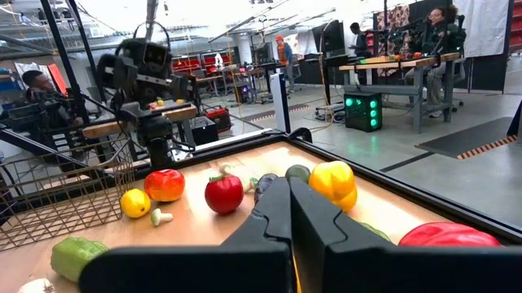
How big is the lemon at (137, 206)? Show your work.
Actual size: about 5.4 cm
Opposite edges: (129, 190), (142, 216)
Size in the image = sqrt((142 - 129)^2 + (216 - 190)^2) = 29 px
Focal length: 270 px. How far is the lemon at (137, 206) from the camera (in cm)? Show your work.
Distance from the camera = focal length * actual size / size in the image = 270 * 5.4 / 29 = 50.3 cm
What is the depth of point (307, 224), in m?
0.08
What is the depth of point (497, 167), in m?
2.17
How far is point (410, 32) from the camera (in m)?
3.06
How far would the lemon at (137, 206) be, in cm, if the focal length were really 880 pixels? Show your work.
Distance from the camera = focal length * actual size / size in the image = 880 * 5.4 / 29 = 163.9 cm
